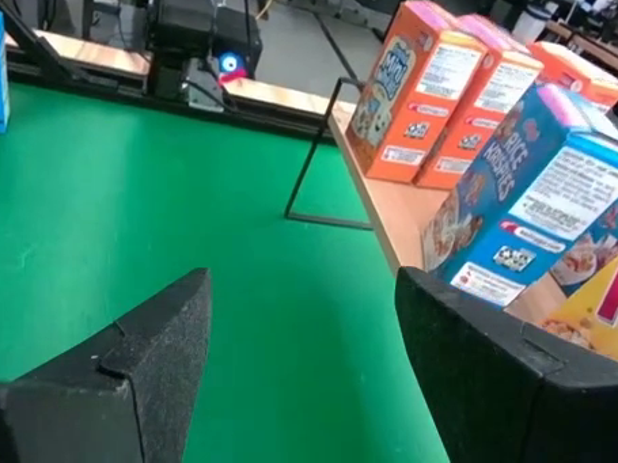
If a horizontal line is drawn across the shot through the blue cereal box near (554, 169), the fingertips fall below it.
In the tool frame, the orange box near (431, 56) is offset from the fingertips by 9.4 cm right, 5.4 cm up and 22.1 cm forward.
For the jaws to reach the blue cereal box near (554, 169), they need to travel 11.9 cm right, 0.6 cm up and 10.4 cm forward.
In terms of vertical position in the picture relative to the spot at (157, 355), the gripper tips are further up.
